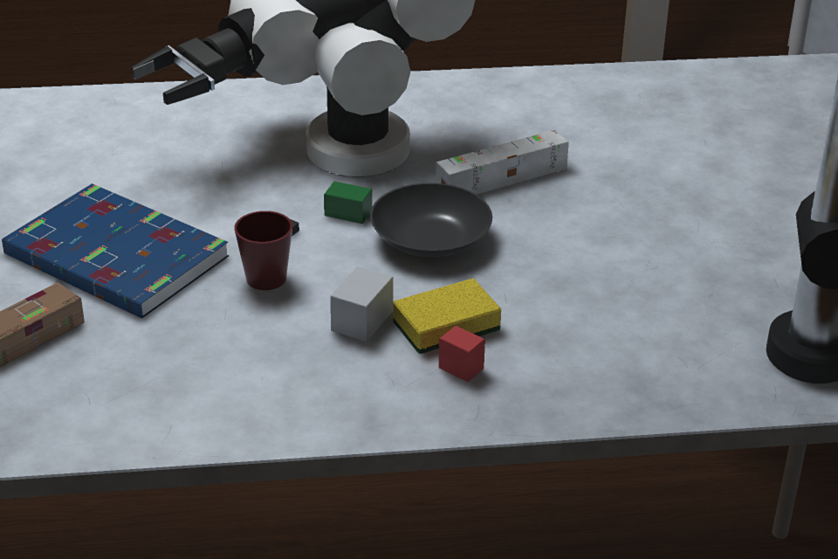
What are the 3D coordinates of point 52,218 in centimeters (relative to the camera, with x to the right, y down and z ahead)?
(-46.6, -7.7, 200.0)

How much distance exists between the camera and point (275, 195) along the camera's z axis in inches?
82.35

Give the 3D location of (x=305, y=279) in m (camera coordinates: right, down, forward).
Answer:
(-0.139, 0.001, 1.936)

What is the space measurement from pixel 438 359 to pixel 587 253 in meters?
0.29

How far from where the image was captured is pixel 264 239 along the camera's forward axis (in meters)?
1.94

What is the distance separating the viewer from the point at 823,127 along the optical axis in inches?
88.85

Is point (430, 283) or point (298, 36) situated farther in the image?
point (298, 36)

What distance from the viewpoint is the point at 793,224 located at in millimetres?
2050

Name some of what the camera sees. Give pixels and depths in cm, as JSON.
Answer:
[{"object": "block", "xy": [347, 202], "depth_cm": 202.6}, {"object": "cup", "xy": [264, 248], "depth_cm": 187.0}]

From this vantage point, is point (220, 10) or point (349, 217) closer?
point (349, 217)

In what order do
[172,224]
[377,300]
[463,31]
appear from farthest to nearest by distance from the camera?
[463,31]
[172,224]
[377,300]

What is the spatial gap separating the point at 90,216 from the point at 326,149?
1.081 feet

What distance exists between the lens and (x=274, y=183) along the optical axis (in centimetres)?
211.5

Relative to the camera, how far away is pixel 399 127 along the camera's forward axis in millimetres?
2170

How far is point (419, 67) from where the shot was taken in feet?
13.95

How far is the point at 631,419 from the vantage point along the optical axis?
5.679 ft

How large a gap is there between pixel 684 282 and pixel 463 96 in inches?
20.97

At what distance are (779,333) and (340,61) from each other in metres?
0.66
